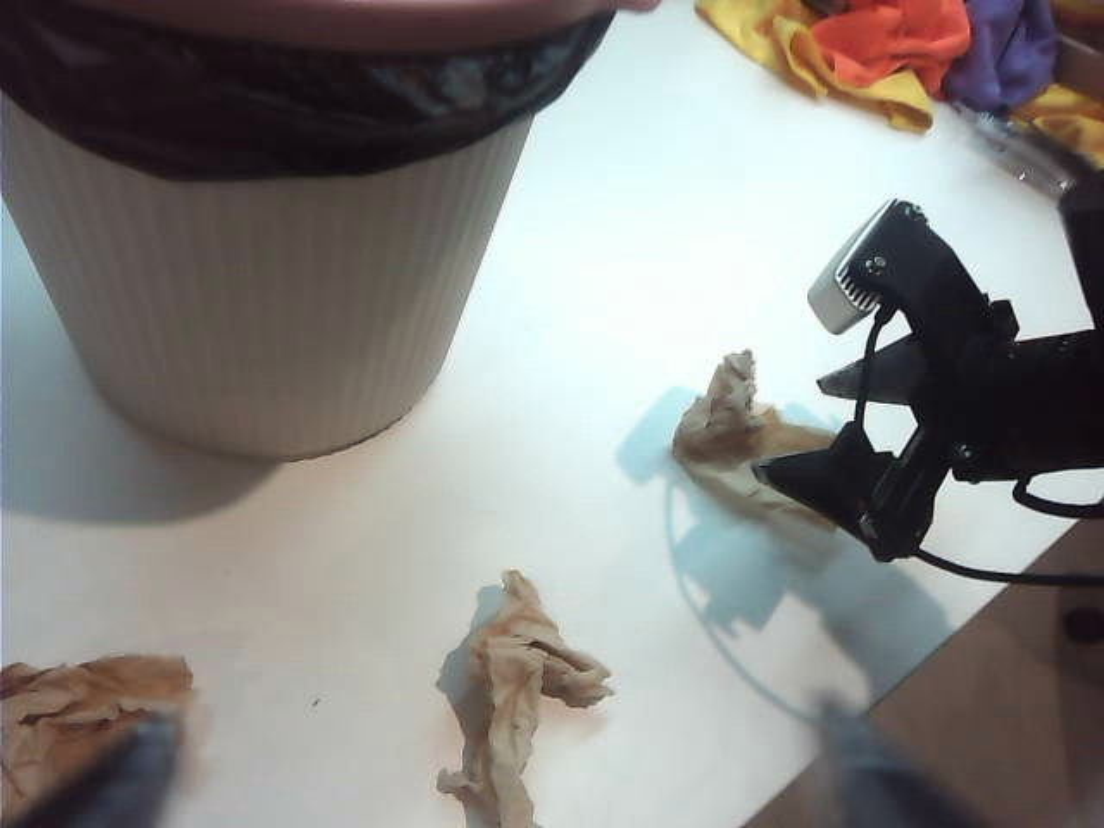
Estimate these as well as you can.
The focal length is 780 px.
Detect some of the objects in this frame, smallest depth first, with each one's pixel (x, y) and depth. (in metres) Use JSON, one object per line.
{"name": "black trash bag", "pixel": [163, 102], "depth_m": 0.187}
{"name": "white trash bin", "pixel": [257, 228], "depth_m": 0.245}
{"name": "crumpled brown paper", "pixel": [56, 721], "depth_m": 0.276}
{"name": "crumpled brown paper", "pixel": [520, 656], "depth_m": 0.326}
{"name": "crumpled brown paper", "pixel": [718, 437], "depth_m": 0.454}
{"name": "yellow cloth", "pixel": [777, 35], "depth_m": 0.758}
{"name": "orange cloth", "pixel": [866, 43], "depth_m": 0.760}
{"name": "purple cloth", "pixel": [1009, 59], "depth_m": 0.803}

